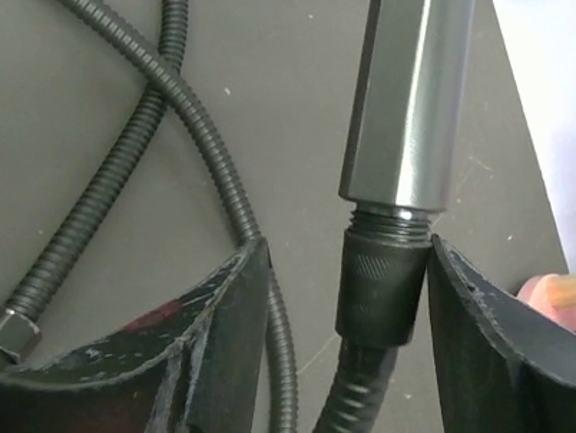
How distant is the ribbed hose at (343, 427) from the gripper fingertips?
0.043 metres
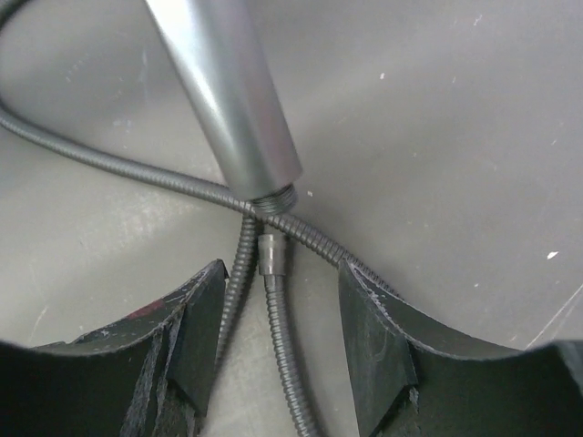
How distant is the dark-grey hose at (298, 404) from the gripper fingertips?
0.115 metres
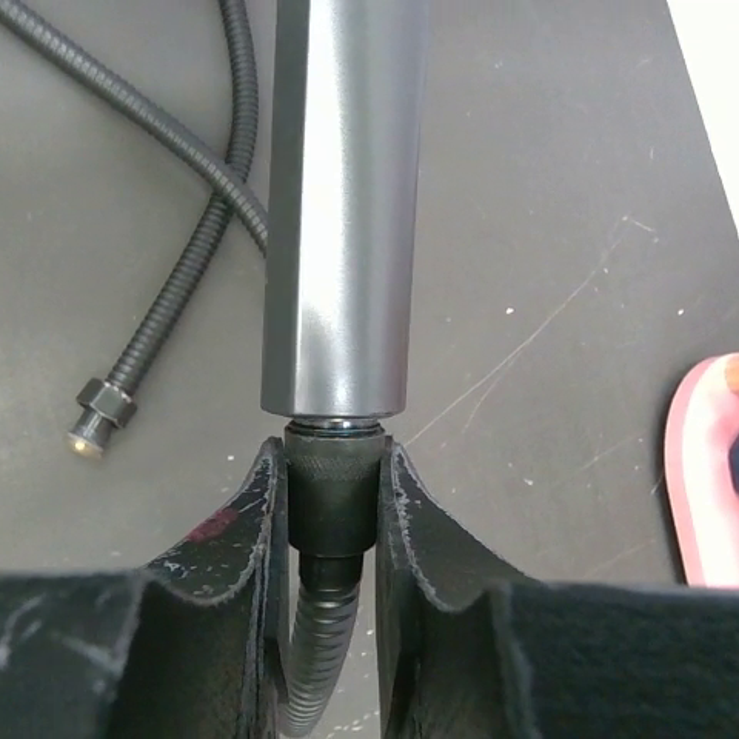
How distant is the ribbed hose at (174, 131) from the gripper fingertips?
0.224 metres
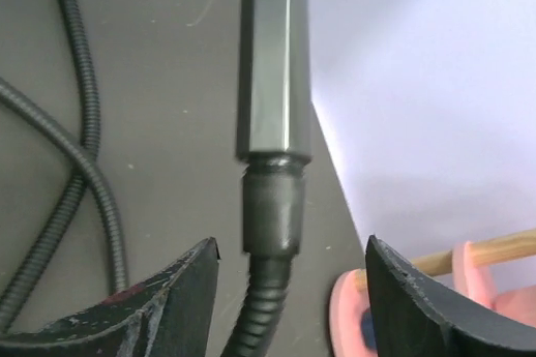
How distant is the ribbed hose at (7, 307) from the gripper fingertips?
0.197 metres
